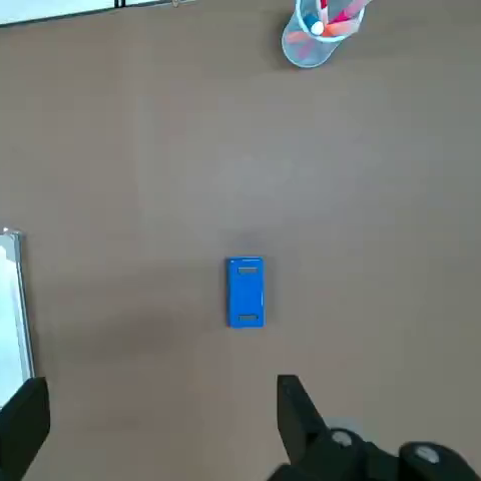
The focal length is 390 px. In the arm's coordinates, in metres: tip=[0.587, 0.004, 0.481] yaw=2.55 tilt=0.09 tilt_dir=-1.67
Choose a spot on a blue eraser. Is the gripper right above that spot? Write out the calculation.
Blue eraser: pixel (245, 271)
Spot straight below the gripper: (196, 265)
Gap right in the picture ≈ 0.075 m
Gap up in the picture ≈ -0.005 m
Picture right, in the arm's axes = (cos(yaw), sin(yaw)) = (cos(2.55), sin(2.55)) = (-0.830, 0.558)
Picture up, in the arm's axes = (-sin(yaw), cos(yaw)) = (-0.558, -0.830)
Move = gap right × picture right + gap up × picture up = 0.075 × (-0.830, 0.558) + (-0.005) × (-0.558, -0.830) = (-0.059, 0.046) m
Target = tip + move = (0.587, 0.004) + (-0.059, 0.046) = (0.528, 0.050) m
Length of the move = √((-0.059)² + 0.046²) = 0.075 m
Lined up (within 0.02 m)? 0.075 ≥ 0.02, so no
